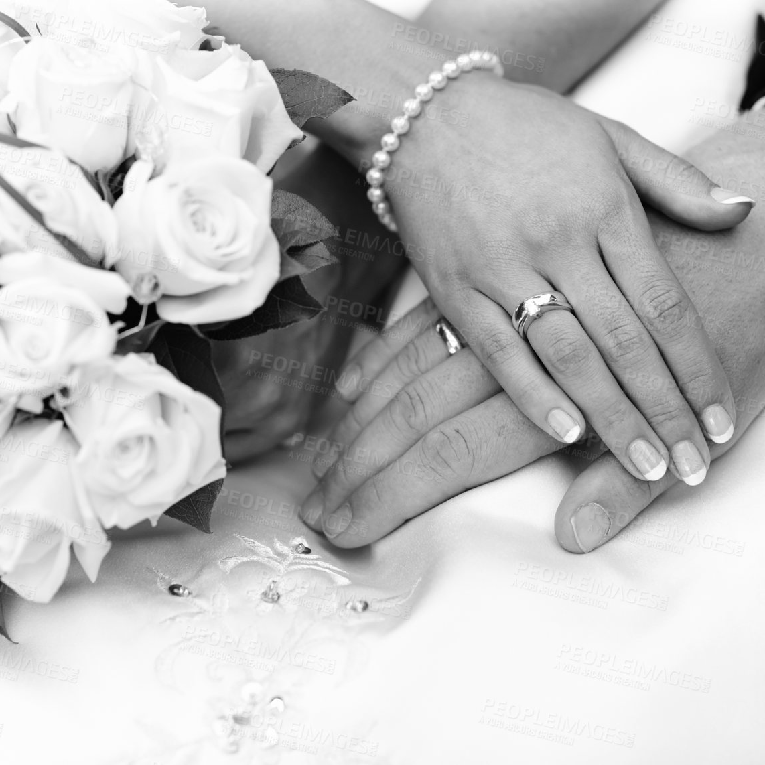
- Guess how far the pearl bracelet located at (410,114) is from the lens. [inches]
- It's 16.7 in away.
